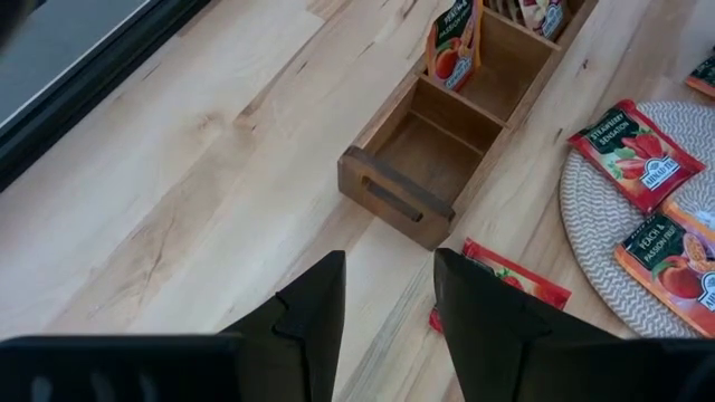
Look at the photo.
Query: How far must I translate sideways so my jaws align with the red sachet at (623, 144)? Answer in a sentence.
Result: I need to move sideways to line up with the red sachet at (623, 144), and the move is 18.2 cm to the right.
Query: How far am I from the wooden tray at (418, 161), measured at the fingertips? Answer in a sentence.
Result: Measured at the fingertips, my distance to the wooden tray at (418, 161) is 16.4 cm.
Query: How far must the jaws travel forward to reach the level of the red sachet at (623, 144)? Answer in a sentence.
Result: Looking down the gripper's axis, the fingertips are behind the red sachet at (623, 144) by 16.5 cm.
